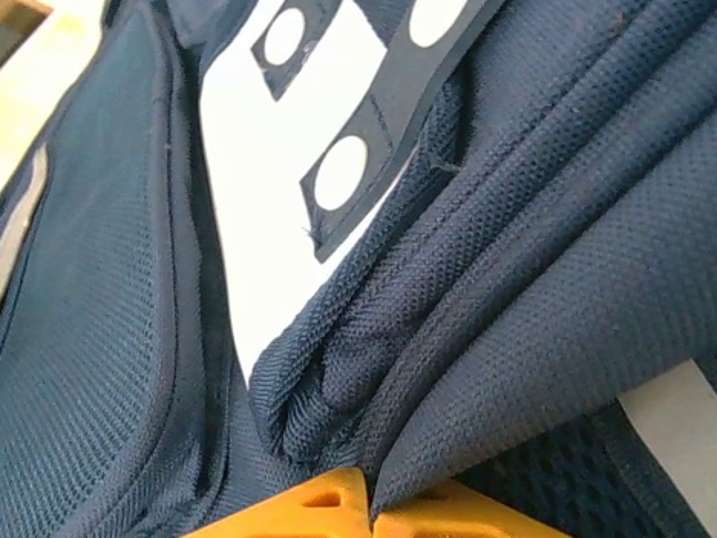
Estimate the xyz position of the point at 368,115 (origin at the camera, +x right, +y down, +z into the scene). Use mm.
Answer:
(2, -28, 110)

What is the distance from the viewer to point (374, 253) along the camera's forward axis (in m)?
0.10

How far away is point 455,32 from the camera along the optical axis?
95 millimetres

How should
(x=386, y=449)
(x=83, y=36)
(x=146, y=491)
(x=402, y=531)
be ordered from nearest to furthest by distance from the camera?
(x=402, y=531) < (x=386, y=449) < (x=146, y=491) < (x=83, y=36)

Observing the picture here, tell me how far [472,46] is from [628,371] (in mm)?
57

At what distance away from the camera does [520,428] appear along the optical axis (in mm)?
80

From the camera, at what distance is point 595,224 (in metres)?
0.08

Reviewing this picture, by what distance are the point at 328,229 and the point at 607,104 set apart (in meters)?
0.06

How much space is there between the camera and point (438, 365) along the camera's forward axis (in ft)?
0.29

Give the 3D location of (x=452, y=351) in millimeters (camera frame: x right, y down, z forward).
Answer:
(14, 12, 87)

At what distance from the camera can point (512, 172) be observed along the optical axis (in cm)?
8.0

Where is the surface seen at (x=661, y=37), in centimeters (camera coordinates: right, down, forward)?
(3.6, -2.8, 7.2)

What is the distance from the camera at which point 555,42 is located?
0.08 metres

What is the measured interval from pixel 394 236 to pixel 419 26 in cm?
3.7

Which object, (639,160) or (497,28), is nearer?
(639,160)

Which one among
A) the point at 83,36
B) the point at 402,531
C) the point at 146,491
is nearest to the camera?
the point at 402,531

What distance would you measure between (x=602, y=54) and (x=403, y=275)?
4.0 cm

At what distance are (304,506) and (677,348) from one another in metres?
0.05

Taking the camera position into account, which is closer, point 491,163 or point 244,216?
point 491,163

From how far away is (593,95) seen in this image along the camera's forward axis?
0.247 feet

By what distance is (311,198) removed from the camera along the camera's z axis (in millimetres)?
122

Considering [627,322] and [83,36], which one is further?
[83,36]
